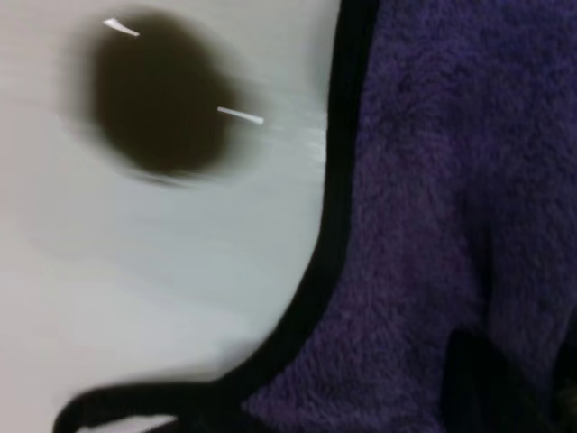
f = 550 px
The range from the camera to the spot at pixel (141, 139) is 5.2 inches.
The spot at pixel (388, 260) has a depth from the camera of 4.9 inches.
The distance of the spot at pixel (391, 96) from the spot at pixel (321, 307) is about 2.0 inches.
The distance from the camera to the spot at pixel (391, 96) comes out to 4.7 inches.
